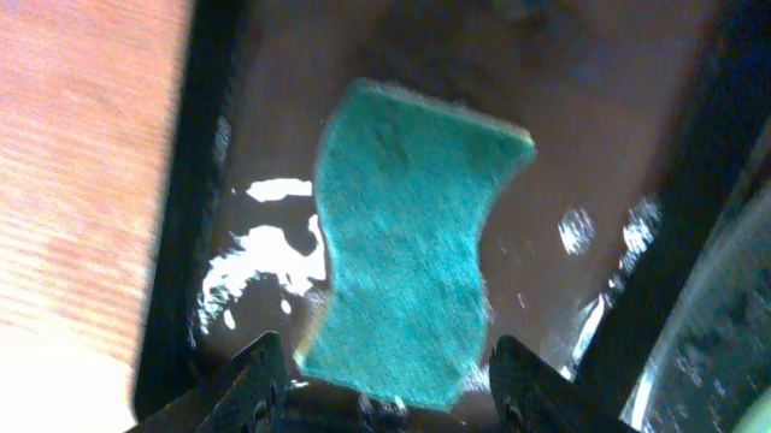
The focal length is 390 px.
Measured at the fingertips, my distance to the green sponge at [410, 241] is 7.4 cm.
